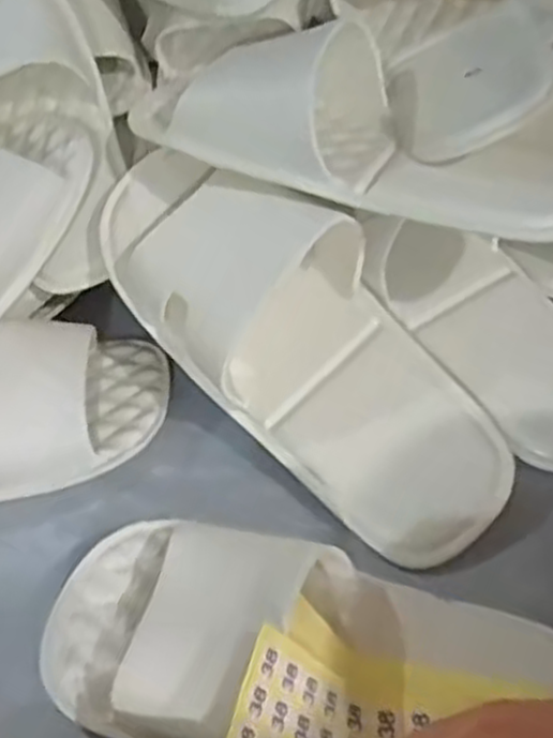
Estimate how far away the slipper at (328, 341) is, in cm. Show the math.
Edge pixels: (135, 163), (492, 523)
True size parallel to the image plane ~ 27.2 cm
Size in the image = sqrt((492 - 135)**2 + (523 - 163)**2) = 507 px
Focal length ~ 820 px
Depth = focal length * true size / size in the image = 820 * 27.2 / 507 = 44.0 cm
